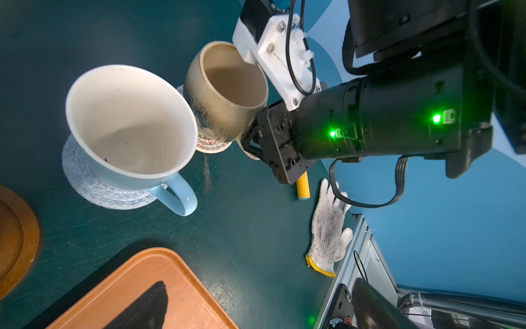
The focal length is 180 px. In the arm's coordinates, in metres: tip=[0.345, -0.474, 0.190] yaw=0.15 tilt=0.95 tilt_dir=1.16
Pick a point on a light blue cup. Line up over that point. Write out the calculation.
Light blue cup: pixel (132, 102)
Where the gripper would land: (174, 260)
Offset right in the image ≈ -0.069 m
Offset up in the image ≈ 0.134 m
Image right, in the arm's axes = (cos(yaw), sin(yaw)) = (cos(0.15), sin(0.15)) = (0.989, 0.149)
Image up, in the arm's axes = (-sin(yaw), cos(yaw)) = (-0.149, 0.989)
Move = offset right · image right + offset up · image up = -0.069 · (0.989, 0.149) + 0.134 · (-0.149, 0.989) = (-0.088, 0.122) m
Target = tip + move = (0.345, -0.474) + (-0.088, 0.122) = (0.257, -0.352) m
Distance to move = √((-0.088)² + 0.122²) = 0.150 m
Already lined up (within 0.02 m)? 0.150 ≥ 0.02, so no
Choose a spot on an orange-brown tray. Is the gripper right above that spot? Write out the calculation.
Orange-brown tray: pixel (194, 310)
Where the gripper would land: (174, 260)
Offset right in the image ≈ 0.032 m
Offset up in the image ≈ -0.055 m
Image right, in the arm's axes = (cos(yaw), sin(yaw)) = (cos(0.15), sin(0.15)) = (0.989, 0.149)
Image up, in the arm's axes = (-sin(yaw), cos(yaw)) = (-0.149, 0.989)
Move = offset right · image right + offset up · image up = 0.032 · (0.989, 0.149) + (-0.055) · (-0.149, 0.989) = (0.040, -0.050) m
Target = tip + move = (0.345, -0.474) + (0.040, -0.050) = (0.385, -0.524) m
Distance to move = √(0.040² + (-0.050)²) = 0.064 m
Lined up (within 0.02 m)? 0.064 ≥ 0.02, so no
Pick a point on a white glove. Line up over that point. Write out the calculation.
White glove: pixel (331, 240)
Where the gripper would land: (174, 260)
Offset right in the image ≈ 0.323 m
Offset up in the image ≈ 0.020 m
Image right, in the arm's axes = (cos(yaw), sin(yaw)) = (cos(0.15), sin(0.15)) = (0.989, 0.149)
Image up, in the arm's axes = (-sin(yaw), cos(yaw)) = (-0.149, 0.989)
Move = offset right · image right + offset up · image up = 0.323 · (0.989, 0.149) + 0.020 · (-0.149, 0.989) = (0.316, 0.068) m
Target = tip + move = (0.345, -0.474) + (0.316, 0.068) = (0.661, -0.406) m
Distance to move = √(0.316² + 0.068²) = 0.323 m
Already lined up (within 0.02 m)? 0.323 ≥ 0.02, so no
